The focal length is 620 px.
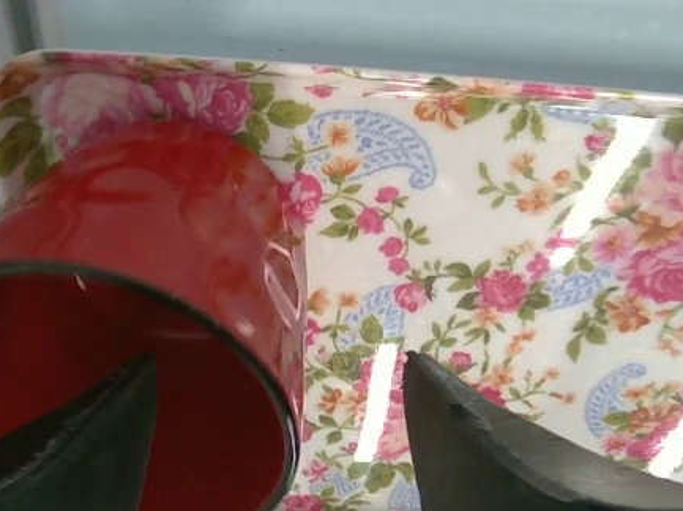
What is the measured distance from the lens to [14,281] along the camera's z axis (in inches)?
6.04

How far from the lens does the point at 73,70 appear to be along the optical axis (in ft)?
0.530

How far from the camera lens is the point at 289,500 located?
27.1 centimetres

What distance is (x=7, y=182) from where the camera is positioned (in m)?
0.171

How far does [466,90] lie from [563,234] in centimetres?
5.8

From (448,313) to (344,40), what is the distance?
0.096m

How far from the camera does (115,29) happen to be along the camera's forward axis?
0.164 m

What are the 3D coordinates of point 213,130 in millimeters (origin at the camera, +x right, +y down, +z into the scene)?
(-36, -35, 174)

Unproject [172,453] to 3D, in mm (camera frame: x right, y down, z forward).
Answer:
(-45, 53, 160)

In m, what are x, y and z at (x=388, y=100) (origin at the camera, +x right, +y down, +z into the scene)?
(0.013, -0.043, 0.174)

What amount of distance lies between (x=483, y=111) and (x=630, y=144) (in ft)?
0.142

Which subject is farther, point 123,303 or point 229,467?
point 123,303

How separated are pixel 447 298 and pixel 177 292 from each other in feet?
0.406

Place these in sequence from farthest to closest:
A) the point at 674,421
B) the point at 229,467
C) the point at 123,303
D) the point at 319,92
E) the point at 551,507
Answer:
the point at 674,421 > the point at 123,303 > the point at 319,92 > the point at 229,467 > the point at 551,507

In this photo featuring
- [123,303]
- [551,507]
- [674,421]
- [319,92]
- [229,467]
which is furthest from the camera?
[674,421]

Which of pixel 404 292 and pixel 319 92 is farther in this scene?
pixel 404 292

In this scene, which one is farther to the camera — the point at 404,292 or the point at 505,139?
the point at 404,292

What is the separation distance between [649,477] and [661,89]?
13.1 cm

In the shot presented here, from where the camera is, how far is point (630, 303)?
0.697ft

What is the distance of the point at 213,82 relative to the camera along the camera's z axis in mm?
169

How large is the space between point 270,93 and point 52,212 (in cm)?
7.7

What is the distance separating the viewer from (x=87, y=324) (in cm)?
18.2

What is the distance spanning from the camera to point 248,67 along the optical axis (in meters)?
0.162
